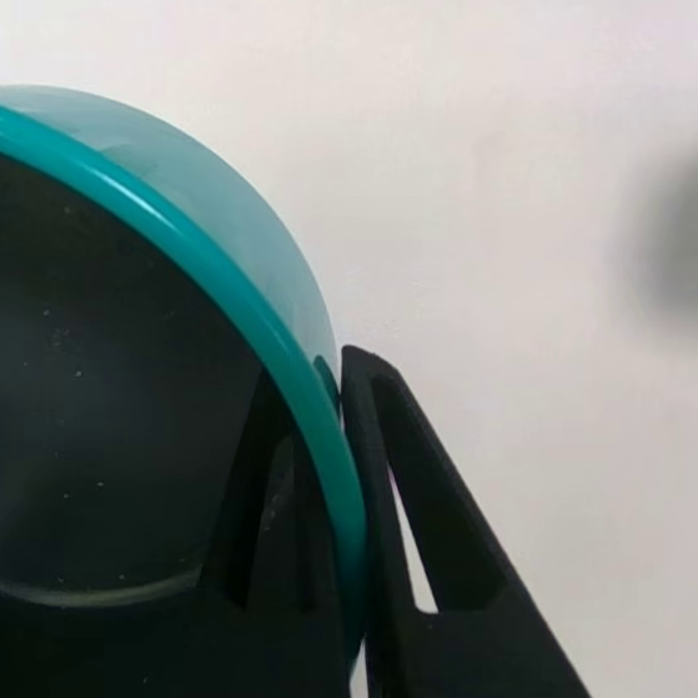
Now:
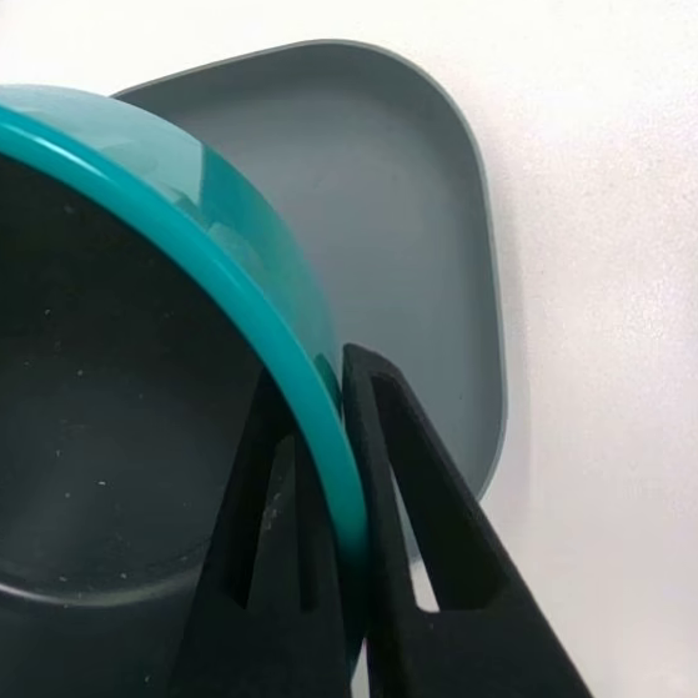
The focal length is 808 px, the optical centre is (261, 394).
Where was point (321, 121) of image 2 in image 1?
out of view
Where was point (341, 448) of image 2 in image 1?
on the gripper
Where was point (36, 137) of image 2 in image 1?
on the gripper
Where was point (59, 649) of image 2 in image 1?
moved
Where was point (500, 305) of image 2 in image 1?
out of view
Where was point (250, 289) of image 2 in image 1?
moved
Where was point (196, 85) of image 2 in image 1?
out of view
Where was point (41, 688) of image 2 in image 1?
moved
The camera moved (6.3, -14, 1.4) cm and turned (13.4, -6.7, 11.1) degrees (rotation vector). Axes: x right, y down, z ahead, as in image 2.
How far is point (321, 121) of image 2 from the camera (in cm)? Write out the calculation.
Match in image 1: out of view, so can't triangulate
Estimated depth: about 22.1 cm
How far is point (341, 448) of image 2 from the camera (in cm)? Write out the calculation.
Match in image 1: it moves with the camera, so can't triangulate
Estimated depth: about 6.7 cm
